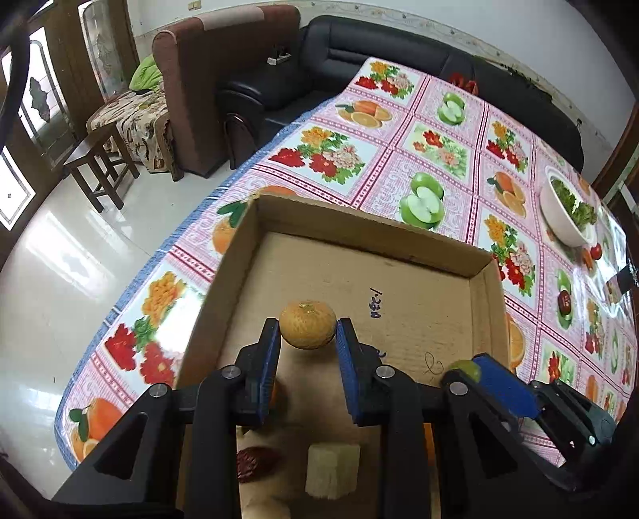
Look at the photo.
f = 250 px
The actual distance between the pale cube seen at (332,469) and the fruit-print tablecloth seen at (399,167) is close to 287 mm.
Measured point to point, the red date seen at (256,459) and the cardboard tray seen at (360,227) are 170 mm apart.
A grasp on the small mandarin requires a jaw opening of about 28 mm.
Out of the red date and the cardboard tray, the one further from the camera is the cardboard tray.
